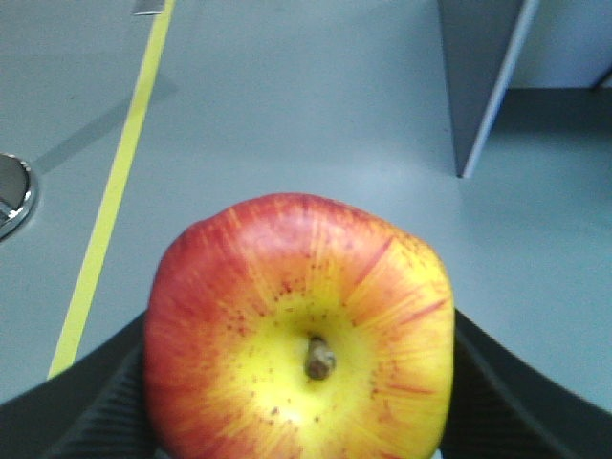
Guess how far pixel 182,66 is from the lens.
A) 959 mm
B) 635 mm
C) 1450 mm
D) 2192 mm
C
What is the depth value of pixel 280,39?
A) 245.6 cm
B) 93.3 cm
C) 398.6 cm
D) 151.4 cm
D
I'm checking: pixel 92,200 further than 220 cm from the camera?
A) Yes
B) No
B
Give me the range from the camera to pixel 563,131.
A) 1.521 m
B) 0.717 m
A
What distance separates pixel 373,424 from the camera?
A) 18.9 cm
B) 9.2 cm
B
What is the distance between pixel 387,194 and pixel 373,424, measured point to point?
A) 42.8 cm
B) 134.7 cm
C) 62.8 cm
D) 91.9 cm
B
